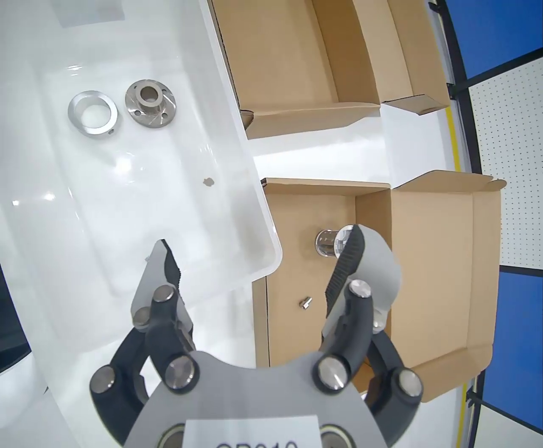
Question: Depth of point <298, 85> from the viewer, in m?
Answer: About 0.316 m.

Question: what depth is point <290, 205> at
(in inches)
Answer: About 12.2 in.

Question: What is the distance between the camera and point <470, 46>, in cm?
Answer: About 117.8 cm.

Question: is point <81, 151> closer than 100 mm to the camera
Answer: No.

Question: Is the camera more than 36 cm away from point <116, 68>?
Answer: No.

